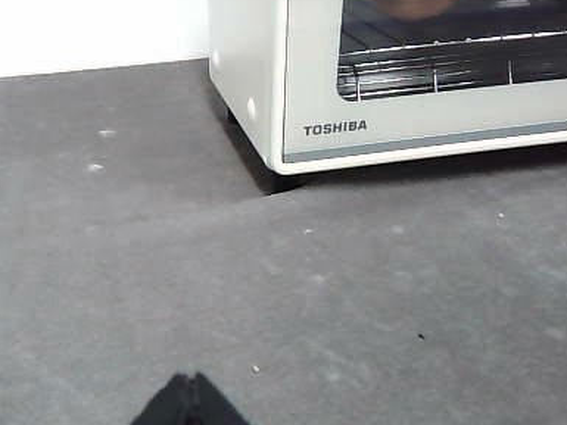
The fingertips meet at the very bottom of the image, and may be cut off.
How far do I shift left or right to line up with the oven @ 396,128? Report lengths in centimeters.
Right by 13.3 cm
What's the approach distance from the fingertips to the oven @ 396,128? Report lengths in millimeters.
327 mm
